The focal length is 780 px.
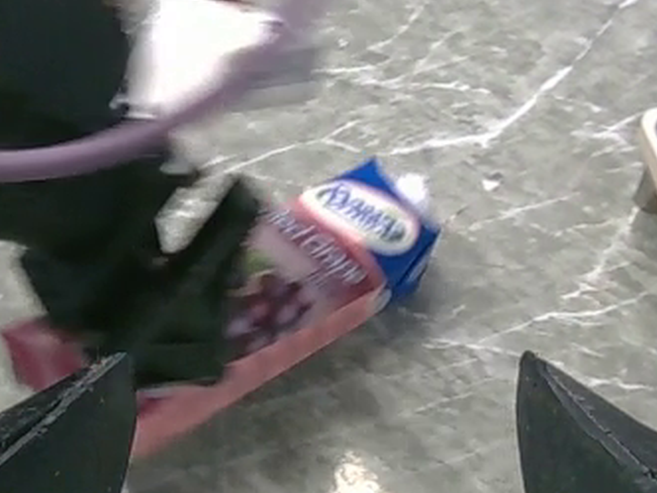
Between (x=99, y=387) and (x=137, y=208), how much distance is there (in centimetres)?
17.5

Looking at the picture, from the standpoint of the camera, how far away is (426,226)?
43.3 cm

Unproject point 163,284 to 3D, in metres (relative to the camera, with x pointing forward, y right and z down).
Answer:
(0.323, -0.068, 0.016)

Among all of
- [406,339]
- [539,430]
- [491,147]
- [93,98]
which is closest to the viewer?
[539,430]

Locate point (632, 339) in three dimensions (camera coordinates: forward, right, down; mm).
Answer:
(449, 178, 55)

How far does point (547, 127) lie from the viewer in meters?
0.55

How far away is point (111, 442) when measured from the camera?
13.5 cm

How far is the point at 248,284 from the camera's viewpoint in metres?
0.39

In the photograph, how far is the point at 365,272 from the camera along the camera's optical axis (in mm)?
412

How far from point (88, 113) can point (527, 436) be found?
145 mm

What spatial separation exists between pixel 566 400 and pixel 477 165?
43.1 centimetres

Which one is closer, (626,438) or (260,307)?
(626,438)

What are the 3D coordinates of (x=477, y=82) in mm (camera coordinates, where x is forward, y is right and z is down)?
(577, 111, -121)

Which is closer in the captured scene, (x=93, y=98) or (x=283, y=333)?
(x=93, y=98)

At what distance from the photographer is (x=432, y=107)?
0.57 meters

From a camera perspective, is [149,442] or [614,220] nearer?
[149,442]

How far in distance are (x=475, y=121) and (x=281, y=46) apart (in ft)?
0.94

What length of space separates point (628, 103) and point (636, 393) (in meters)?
0.22

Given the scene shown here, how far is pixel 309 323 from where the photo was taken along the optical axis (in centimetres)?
39.9

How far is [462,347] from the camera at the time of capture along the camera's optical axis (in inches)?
17.98

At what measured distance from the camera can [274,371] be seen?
40.6 cm

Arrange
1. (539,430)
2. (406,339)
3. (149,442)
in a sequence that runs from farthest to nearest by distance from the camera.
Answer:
(406,339) → (149,442) → (539,430)

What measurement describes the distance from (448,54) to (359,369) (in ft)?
0.88
